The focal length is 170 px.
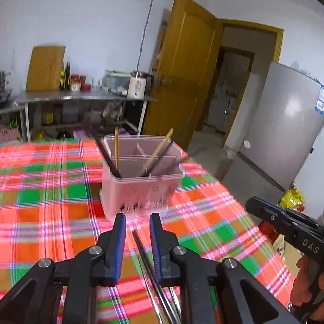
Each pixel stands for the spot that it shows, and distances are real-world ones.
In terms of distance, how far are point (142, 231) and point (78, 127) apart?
4.764ft

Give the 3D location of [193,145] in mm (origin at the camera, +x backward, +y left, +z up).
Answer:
(-2793, -534, 289)

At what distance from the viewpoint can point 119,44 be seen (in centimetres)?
136.2

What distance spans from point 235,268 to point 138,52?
1953 mm

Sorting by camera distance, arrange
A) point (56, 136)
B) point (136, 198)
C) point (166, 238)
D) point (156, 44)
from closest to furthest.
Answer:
point (166, 238) < point (136, 198) < point (56, 136) < point (156, 44)

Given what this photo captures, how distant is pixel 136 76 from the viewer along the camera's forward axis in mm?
1278

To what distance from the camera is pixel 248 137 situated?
43.67 inches

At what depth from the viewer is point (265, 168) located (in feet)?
3.330

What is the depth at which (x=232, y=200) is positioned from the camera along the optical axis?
1.561ft

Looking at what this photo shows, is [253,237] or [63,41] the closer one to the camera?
[253,237]

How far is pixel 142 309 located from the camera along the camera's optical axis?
179 millimetres

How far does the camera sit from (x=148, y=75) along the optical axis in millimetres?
1313

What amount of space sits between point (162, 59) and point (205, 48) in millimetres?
634

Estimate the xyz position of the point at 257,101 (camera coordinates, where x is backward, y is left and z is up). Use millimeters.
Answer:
(-2433, -1690, 1069)

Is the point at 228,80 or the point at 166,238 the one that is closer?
the point at 166,238

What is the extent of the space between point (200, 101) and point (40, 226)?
2.120 metres

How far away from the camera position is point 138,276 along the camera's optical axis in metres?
0.226

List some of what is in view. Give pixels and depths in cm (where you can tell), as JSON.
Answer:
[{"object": "grey fridge", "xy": [285, 131]}, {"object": "wooden door", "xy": [182, 74], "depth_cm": 161.6}, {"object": "plaid tablecloth", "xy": [32, 202], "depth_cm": 26.4}, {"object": "pink plastic utensil holder", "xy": [141, 186], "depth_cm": 28.8}, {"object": "steel counter", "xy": [84, 96], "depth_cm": 110.6}]
